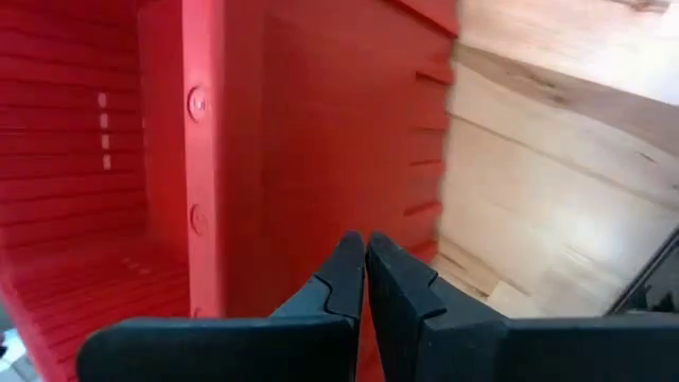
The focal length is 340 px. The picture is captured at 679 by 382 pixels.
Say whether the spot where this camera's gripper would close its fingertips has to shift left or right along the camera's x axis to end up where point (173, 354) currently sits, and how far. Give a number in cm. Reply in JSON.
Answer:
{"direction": "left", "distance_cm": 2.7}

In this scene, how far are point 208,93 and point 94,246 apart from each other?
349 mm

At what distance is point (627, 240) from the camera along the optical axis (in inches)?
7.51

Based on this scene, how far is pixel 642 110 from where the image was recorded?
17.9 cm

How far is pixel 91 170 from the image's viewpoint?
34.6 centimetres

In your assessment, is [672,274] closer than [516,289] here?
Yes

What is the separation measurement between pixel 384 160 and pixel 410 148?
0.03 m

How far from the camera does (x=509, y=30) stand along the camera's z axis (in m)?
0.21

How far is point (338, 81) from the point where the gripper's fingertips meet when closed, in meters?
0.06

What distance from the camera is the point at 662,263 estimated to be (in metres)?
0.18

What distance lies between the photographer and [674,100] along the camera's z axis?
6.75 inches

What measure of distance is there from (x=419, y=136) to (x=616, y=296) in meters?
0.15

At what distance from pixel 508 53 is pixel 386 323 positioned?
0.665 feet

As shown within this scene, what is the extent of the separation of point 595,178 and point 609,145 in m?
0.02

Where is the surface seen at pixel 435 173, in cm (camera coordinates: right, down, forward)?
(6.7, -1.0, 23.0)

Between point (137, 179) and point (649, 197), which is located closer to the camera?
point (649, 197)

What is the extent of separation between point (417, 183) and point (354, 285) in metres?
0.14

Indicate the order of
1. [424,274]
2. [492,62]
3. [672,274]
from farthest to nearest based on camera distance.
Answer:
1. [492,62]
2. [672,274]
3. [424,274]

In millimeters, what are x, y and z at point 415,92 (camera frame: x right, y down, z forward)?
(43, -52, 187)

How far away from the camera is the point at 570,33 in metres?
0.19

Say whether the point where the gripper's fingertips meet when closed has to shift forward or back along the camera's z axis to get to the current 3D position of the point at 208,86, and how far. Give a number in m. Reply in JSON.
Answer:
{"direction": "back", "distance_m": 0.021}

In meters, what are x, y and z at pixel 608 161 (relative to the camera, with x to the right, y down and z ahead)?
(0.153, -0.015, 0.191)

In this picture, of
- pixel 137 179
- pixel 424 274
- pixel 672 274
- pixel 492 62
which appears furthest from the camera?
pixel 137 179

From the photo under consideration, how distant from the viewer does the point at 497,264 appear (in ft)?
0.77

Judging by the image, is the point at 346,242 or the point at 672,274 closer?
the point at 346,242

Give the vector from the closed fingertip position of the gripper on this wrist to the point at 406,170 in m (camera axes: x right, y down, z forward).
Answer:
(0.029, -0.029, 0.081)

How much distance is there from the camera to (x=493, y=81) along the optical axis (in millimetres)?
221
